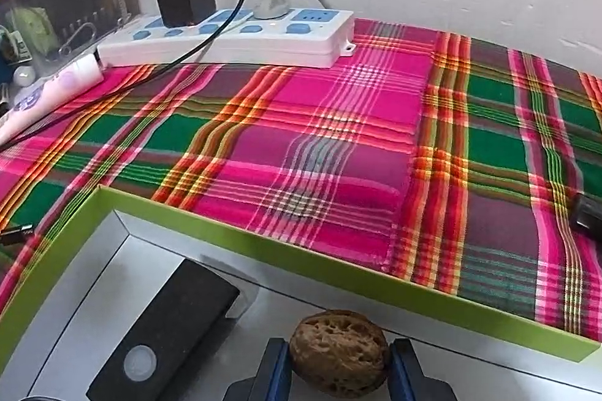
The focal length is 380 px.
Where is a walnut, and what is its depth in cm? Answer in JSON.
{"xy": [341, 352], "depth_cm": 10.5}
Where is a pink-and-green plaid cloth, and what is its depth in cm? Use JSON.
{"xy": [338, 163], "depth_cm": 19.1}
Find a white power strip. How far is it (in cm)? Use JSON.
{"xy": [240, 40], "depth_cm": 25.3}
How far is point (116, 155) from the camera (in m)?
0.21
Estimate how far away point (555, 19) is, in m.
0.29
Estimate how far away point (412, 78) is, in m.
0.25
